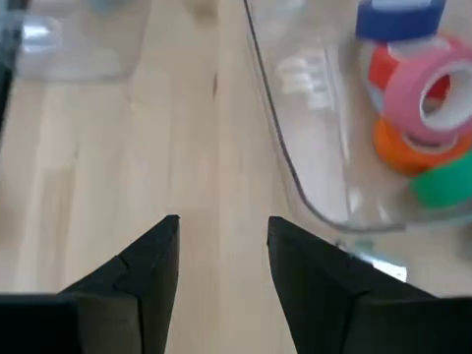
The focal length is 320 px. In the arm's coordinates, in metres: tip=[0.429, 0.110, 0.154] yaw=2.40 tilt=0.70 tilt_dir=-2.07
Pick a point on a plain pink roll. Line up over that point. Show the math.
Plain pink roll: at (463, 63)
Going straight down, the gripper lands at: (247, 258)
Error right in the picture: about 0.142 m
Error up in the picture: about 0.113 m
Picture right, in the arm's axes = (cos(yaw), sin(yaw)) = (cos(2.40), sin(2.40)) = (-0.737, 0.675)
Picture up, in the arm's axes = (-sin(yaw), cos(yaw)) = (-0.675, -0.737)
Move = error right * picture right + error up * picture up = 0.142 * (-0.737, 0.675) + 0.113 * (-0.675, -0.737) = (-0.181, 0.013) m
Target = tip + move = (0.429, 0.110) + (-0.181, 0.013) = (0.248, 0.123) m
Distance to move = sqrt((-0.181)^2 + 0.013^2) = 0.181 m
Already lined up (within 0.02 m)? 0.181 >= 0.02, so no
